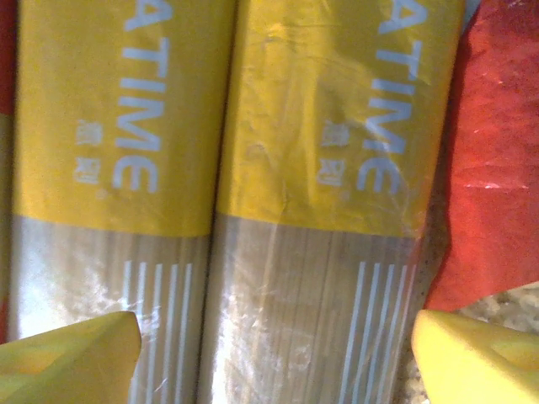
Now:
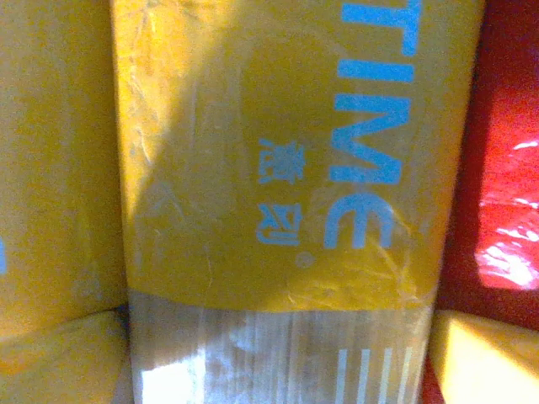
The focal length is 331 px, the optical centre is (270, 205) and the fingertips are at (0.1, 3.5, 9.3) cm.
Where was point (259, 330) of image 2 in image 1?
[310, 242]
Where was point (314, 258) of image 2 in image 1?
[349, 196]
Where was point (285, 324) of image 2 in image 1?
[327, 239]
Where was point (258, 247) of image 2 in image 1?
[316, 185]
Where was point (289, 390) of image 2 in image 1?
[325, 288]
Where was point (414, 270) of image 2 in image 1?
[410, 212]
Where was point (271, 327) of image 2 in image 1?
[318, 241]
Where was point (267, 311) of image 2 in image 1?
[317, 229]
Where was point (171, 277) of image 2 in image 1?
[256, 206]
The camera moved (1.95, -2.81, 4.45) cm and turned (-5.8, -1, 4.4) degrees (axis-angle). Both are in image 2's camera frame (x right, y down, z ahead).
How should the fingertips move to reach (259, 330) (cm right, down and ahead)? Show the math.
Same point in image 1: (310, 242)
Lens distortion: small
Corrected for the turn = (310, 242) rotated by (5.8, 1, -4.4) degrees = (317, 205)
Parallax in y = 205 - 330 = -125 px
Pixels from centre = 205 - 205 = 0 px
Depth = (focal length × move down - pixels from centre × move ahead) / parallax = (331 × (-2.81) - 0 × 4.45) / (-125) = (-930.11 - 0) / (-125) = -930.11 / (-125) = 7.4 cm
Right of the camera = (x - centre x) × depth / focal length = (259 - 270) × 7.4 / 331 = -0.2 cm
Down from the camera = (y - centre y) × depth / focal length = (330 - 205) × 7.4 / 331 = 2.8 cm
From the fingertips = (right, down, depth) - fingertips = (-0.2, 2.8, 7.4) - (0.1, 3.5, 9.3) = (-0.3, -0.7, -1.9) cm
Between the fingers? maybe
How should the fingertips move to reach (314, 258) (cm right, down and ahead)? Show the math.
Same point in image 1: (349, 196)
Lens distortion: small
Corrected for the turn = (349, 196) rotated by (5.8, 1, -4.4) degrees = (354, 156)
Parallax in y = 156 - 258 = -102 px
Pixels from centre = 156 - 205 = -49 px
Depth = (focal length × move down - pixels from centre × move ahead) / parallax = (331 × (-2.81) - (-49) × 4.45) / (-102) = (-930.11 - (-218.05)) / (-102) = -712.06 / (-102) = 7.0 cm
Right of the camera = (x - centre x) × depth / focal length = (314 - 270) × 7.0 / 331 = 0.9 cm
Down from the camera = (y - centre y) × depth / focal length = (258 - 205) × 7.0 / 331 = 1.1 cm
From the fingertips = (right, down, depth) - fingertips = (0.9, 1.1, 7.0) - (0.1, 3.5, 9.3) = (0.8, -2.4, -2.3) cm
Between the fingers? no
